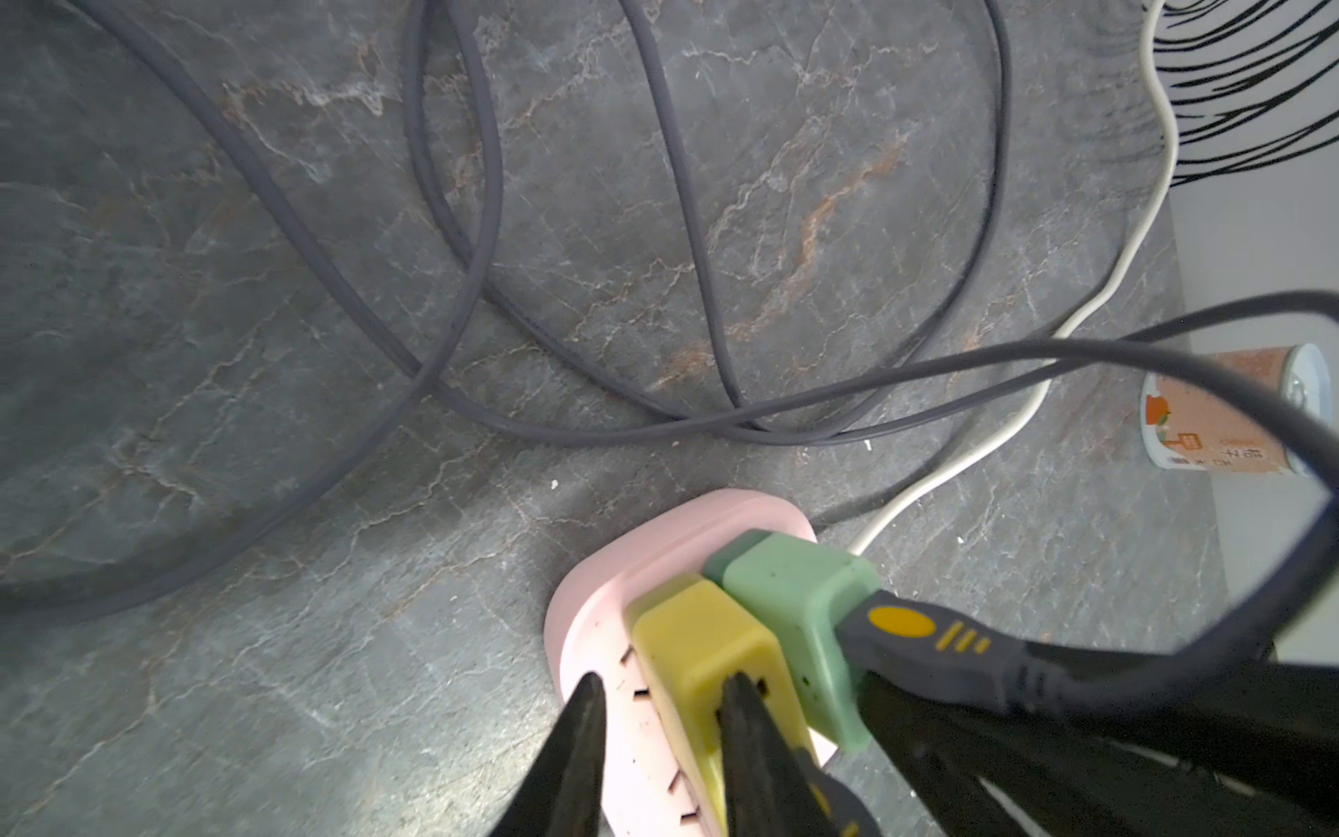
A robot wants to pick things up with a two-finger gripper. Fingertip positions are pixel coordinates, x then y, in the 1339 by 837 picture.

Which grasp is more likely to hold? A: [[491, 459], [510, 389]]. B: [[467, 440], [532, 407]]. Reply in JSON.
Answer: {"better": "A", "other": "slips"}

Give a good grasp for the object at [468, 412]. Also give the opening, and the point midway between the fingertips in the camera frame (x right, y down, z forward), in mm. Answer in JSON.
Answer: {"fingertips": [[512, 476], [537, 382]], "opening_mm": 29, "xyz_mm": [-45, 2, 151]}

